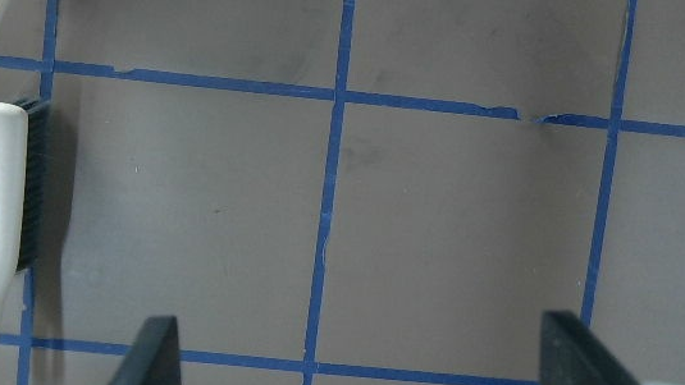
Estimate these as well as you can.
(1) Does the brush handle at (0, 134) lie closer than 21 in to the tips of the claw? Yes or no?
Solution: Yes.
